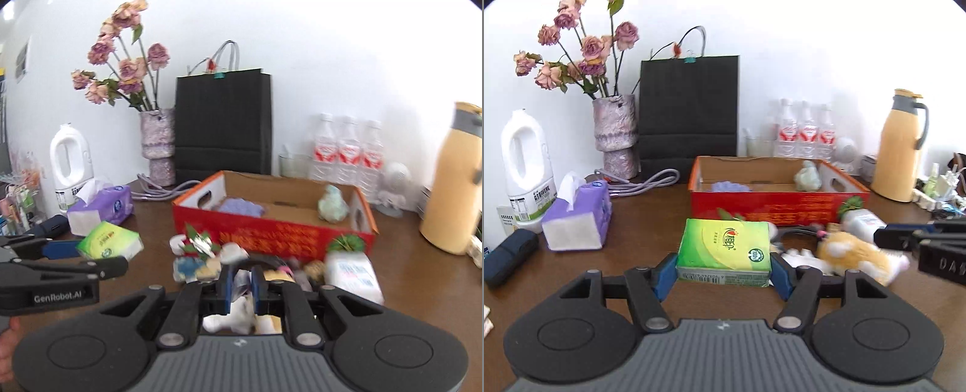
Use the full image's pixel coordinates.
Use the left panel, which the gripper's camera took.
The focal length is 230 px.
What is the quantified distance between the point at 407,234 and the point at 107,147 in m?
1.10

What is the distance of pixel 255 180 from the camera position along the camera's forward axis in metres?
0.56

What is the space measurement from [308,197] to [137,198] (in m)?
0.45

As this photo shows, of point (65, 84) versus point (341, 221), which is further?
point (65, 84)

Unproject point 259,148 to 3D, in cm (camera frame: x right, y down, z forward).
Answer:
(4.4, -11.3, 54.7)

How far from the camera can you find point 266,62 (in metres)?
0.57

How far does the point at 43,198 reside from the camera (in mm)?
1364

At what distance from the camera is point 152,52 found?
490mm

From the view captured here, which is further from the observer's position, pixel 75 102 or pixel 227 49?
pixel 75 102

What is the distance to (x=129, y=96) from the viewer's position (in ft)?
2.06

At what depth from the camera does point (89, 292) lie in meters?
0.12

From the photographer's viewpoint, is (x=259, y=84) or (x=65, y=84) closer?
(x=259, y=84)

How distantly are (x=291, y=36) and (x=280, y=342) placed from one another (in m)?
0.68

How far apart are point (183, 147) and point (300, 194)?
34.0cm

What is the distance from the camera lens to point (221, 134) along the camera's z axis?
0.57 meters

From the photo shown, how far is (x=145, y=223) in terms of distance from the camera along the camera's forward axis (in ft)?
1.56

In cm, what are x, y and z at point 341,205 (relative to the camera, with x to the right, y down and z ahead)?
(20.6, 1.7, 45.1)
